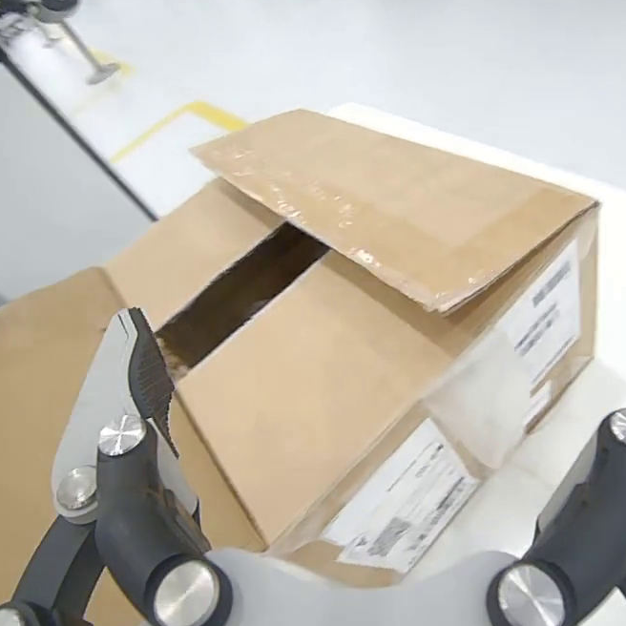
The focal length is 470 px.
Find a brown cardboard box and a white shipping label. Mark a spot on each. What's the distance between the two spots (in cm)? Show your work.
Brown cardboard box: at (362, 305), depth ≈ 25.9 cm
White shipping label: at (387, 526), depth ≈ 26.3 cm
Difference in the image plane ≈ 12.4 cm
Depth difference = 26.3 - 25.9 = 0.4 cm
Total distance = sqrt(difference in the image plane^2 + depth difference^2) = sqrt(12.4^2 + 0.4^2) = 12.4 cm
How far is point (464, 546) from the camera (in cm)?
31.2
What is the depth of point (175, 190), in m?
2.082
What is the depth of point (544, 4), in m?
2.012
